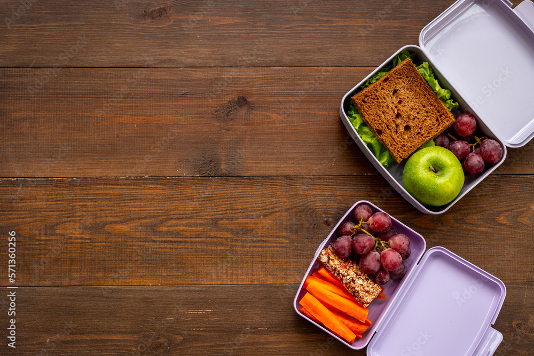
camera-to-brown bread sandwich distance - 52.8 centimetres
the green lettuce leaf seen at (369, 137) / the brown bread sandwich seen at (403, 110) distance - 5.4 centimetres
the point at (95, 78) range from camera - 56.1 centimetres
